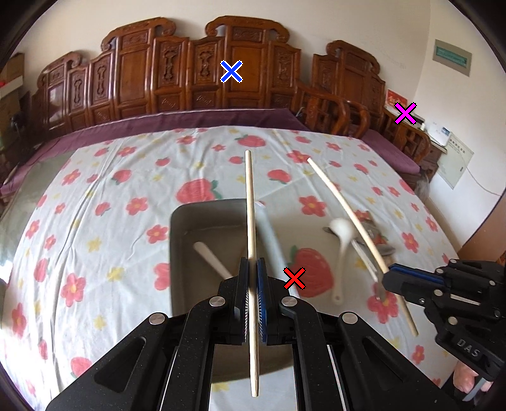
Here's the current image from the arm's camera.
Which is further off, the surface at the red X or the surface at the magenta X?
the surface at the magenta X
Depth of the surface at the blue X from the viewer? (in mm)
917 millimeters
